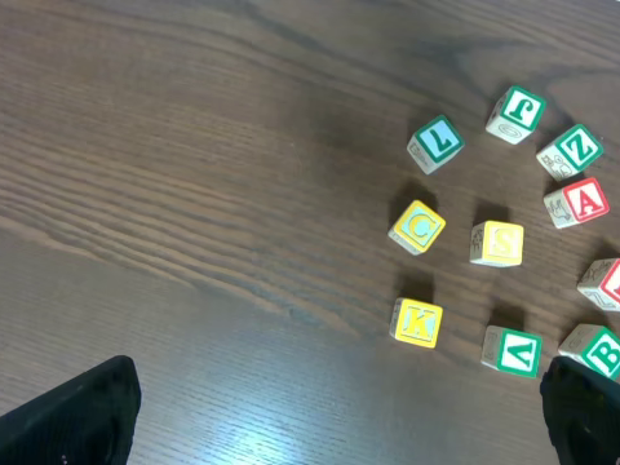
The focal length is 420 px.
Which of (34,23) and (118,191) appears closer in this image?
(118,191)

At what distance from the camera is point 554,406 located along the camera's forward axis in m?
0.09

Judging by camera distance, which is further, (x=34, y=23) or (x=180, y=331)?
(x=34, y=23)

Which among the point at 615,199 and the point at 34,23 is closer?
the point at 615,199

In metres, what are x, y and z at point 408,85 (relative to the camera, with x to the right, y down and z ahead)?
(0.086, -0.127, 0.357)

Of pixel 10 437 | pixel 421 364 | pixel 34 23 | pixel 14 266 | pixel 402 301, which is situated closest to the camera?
pixel 10 437

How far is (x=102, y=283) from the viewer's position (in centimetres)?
34.3

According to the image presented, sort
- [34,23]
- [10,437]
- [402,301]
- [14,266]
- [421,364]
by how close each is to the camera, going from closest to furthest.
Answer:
[10,437] < [402,301] < [421,364] < [14,266] < [34,23]

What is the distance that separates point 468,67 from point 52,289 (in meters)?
0.39

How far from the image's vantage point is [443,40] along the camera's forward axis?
1.189 feet

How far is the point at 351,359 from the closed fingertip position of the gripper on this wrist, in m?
0.24

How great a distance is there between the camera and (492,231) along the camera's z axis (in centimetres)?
30.6

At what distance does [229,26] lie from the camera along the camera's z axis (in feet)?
1.22

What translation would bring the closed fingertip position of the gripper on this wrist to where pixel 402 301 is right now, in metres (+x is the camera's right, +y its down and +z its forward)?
(0.062, 0.016, 0.207)

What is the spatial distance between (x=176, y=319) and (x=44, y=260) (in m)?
0.12

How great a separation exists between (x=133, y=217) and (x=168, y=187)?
3.7cm

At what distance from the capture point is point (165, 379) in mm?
330

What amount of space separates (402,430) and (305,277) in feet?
0.46

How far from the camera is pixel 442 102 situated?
1.161 feet

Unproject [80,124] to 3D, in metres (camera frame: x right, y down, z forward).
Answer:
(-0.192, -0.091, 0.363)

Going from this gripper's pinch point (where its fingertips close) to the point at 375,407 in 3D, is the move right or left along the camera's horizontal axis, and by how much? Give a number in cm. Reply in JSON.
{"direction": "right", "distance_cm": 4.5}

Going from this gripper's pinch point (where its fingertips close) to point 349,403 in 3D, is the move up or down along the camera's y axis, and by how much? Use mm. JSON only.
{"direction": "down", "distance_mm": 98}

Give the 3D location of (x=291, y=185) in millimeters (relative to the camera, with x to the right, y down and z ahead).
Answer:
(-15, -39, 349)

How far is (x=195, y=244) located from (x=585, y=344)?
309mm

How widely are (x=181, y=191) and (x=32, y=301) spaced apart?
0.14 metres

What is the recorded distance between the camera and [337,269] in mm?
337

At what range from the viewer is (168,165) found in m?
0.35
